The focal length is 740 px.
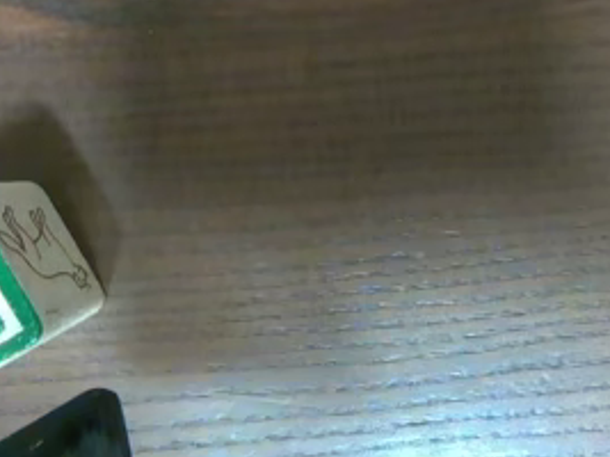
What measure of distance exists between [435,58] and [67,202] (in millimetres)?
80

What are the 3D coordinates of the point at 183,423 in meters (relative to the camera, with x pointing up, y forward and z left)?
(-0.040, 0.161, 0.024)

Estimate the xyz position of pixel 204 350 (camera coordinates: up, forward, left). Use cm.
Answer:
(-2.5, 16.0, 2.0)

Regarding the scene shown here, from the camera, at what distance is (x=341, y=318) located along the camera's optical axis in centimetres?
15.7

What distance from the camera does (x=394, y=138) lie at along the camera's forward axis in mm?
153

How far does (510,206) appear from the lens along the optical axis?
152 millimetres

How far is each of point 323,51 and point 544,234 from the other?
6.0cm

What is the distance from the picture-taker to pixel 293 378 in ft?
0.520

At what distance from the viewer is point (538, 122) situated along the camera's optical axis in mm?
150

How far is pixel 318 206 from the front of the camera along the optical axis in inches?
6.11

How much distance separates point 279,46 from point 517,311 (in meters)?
0.074

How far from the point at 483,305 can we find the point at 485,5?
0.063 meters

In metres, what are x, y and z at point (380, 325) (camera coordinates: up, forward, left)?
(-0.020, 0.156, -0.016)

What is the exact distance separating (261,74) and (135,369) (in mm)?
65

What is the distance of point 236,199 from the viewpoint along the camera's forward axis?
0.157 meters

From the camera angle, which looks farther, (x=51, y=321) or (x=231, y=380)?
(x=231, y=380)

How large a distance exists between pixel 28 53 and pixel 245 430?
88 millimetres

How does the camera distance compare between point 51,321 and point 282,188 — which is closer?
point 51,321

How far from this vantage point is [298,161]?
155mm

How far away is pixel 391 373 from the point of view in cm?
15.7
